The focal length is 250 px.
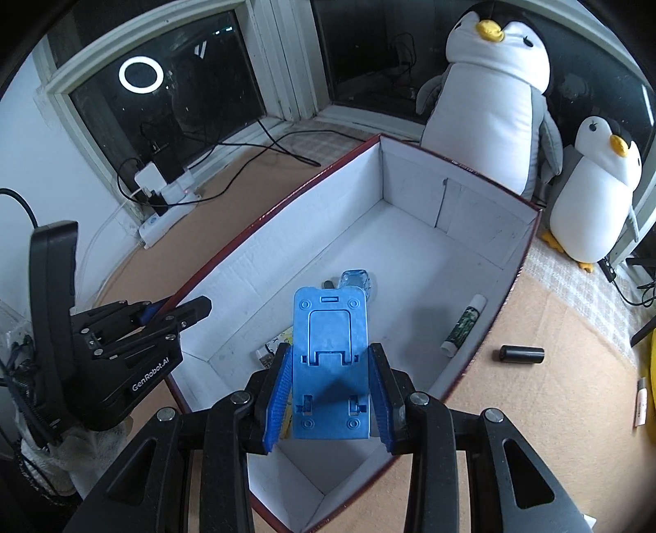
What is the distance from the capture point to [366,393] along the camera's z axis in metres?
0.106

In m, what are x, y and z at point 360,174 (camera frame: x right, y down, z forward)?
(0.034, -0.122, 0.260)

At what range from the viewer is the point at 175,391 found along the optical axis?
138 mm

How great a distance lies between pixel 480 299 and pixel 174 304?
28.4cm

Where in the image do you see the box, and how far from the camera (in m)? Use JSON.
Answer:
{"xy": [410, 181], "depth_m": 0.267}

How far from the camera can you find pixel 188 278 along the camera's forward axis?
31.6 cm

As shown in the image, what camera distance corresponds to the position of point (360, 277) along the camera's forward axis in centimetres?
25.7

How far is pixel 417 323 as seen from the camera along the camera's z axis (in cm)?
24.0

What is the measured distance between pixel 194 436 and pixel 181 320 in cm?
12.8

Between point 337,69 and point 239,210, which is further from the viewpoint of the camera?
point 337,69

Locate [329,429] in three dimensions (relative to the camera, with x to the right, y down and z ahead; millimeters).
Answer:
(0, 64, 99)

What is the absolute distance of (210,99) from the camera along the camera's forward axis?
0.381 m

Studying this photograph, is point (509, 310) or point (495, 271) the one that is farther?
point (495, 271)

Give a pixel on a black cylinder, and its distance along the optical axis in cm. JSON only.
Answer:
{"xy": [521, 354], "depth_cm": 19.1}

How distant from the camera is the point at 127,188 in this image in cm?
31.5

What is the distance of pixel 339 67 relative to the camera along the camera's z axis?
1.314 ft

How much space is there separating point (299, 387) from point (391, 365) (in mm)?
139

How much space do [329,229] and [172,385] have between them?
0.729 feet

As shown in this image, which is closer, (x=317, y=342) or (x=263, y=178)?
(x=317, y=342)

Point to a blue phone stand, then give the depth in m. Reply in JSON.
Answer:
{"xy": [328, 312], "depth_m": 0.122}
